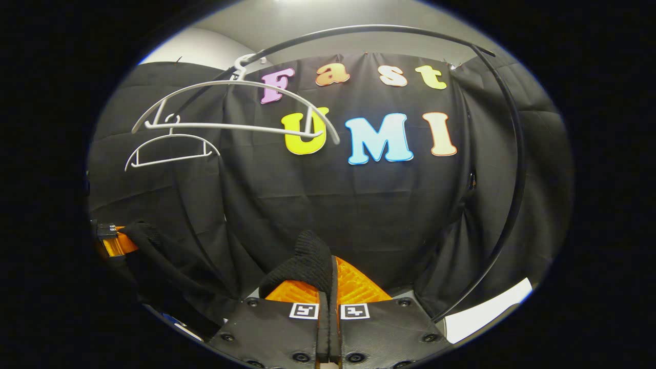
What's the camera depth reading for the spot at (210,244)? Say it as you would aloud.
Eighty-one centimetres
Report the depth value at the spot at (346,181). Say it as you would aloud.
Eighty-six centimetres
the depth at the spot at (265,138)? Say it as you would aloud.
Ninety-one centimetres
Depth to the spot at (280,292), please. Say it as you would aloud.
Eight centimetres
How far into the scene is the spot at (423,276), counting from the camera? Say it as you would aloud.
Eighty-five centimetres
Estimate the camera's range to the spot at (313,272). Say it as you would aloud.
Ten centimetres
How much distance separates the camera from the spot at (213,101)? Say it as you would aloud.
Eighty-two centimetres
